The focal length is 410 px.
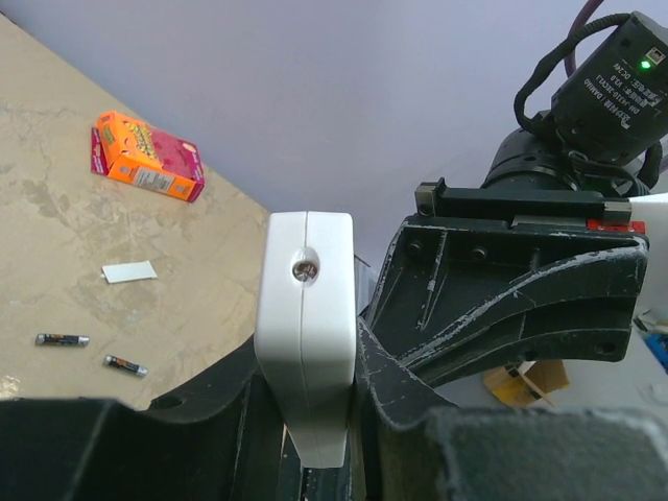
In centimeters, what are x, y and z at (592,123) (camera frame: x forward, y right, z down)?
(20.5, 12.8, -6.6)

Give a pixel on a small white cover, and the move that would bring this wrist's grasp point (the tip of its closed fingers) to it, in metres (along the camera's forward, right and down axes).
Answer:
(129, 270), offset (0.345, -0.249, -0.004)

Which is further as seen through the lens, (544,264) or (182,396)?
(544,264)

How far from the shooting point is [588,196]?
0.557ft

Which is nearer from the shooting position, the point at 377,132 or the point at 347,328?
the point at 347,328

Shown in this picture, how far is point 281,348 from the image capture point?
7.6 cm

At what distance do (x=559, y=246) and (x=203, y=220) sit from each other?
0.57m

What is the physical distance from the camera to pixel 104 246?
0.49 metres

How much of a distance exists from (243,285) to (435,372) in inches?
19.20

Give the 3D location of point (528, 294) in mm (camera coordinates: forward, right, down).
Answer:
(155, 72, 16)

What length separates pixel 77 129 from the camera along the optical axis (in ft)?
1.91

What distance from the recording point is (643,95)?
187mm

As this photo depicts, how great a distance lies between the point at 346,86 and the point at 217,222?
0.32 m

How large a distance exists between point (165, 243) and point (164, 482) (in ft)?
1.84

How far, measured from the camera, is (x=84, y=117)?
607 millimetres

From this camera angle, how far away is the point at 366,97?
70.7cm

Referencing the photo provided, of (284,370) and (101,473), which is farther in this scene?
(284,370)

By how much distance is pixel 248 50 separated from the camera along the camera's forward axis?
0.68 meters
